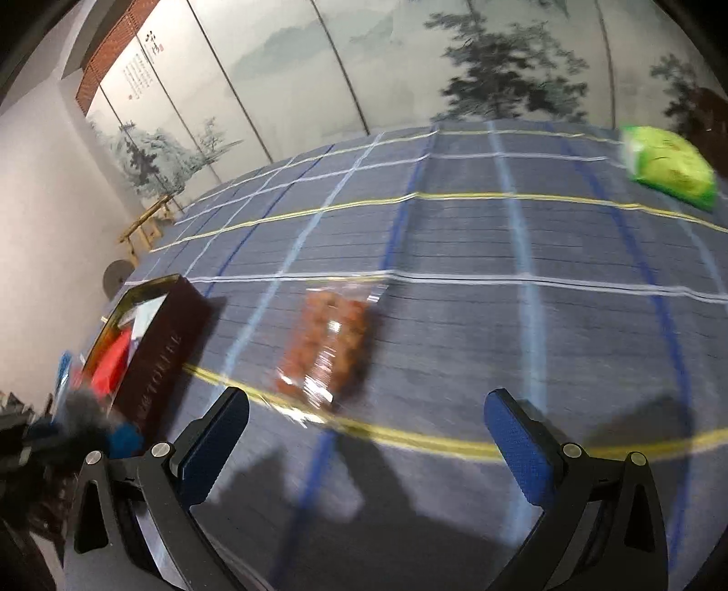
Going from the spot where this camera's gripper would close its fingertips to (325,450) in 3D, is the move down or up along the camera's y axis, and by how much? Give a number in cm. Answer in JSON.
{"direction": "down", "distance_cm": 3.9}

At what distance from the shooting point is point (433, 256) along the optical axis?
0.201m

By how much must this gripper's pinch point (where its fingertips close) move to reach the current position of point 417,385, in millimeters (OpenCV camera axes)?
(26, 5, 14)

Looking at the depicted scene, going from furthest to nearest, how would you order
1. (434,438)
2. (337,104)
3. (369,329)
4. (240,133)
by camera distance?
1. (240,133)
2. (337,104)
3. (369,329)
4. (434,438)

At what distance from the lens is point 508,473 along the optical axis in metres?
0.098

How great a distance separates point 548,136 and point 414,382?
412 mm

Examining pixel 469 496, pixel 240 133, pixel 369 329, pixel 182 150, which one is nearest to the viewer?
pixel 469 496

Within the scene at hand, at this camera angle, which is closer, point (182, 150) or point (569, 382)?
point (569, 382)

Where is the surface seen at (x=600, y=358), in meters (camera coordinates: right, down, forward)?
(0.128, 0.027, 0.110)

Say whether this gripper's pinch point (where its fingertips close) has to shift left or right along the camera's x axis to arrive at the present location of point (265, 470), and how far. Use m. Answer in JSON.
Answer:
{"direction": "left", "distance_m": 0.059}

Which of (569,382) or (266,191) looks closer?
(569,382)

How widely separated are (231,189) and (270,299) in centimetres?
49.4

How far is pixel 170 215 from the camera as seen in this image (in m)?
1.133

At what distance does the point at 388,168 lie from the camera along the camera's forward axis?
1.098 feet

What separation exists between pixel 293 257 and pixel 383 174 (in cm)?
16.3

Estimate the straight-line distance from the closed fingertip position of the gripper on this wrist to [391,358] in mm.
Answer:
33

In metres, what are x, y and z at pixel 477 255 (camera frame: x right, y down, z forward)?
(0.080, -0.038, 0.188)

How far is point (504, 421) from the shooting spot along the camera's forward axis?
0.089m

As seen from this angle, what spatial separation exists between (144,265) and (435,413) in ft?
2.303

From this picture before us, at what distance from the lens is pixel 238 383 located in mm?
184

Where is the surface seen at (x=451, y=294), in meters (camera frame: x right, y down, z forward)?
(0.055, -0.008, 0.173)

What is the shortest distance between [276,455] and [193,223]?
57.0 cm

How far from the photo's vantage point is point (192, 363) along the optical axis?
21.5cm

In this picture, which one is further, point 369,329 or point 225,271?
point 225,271

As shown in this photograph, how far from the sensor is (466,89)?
0.672m

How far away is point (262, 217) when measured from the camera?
14.38 inches

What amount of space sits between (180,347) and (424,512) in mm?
237
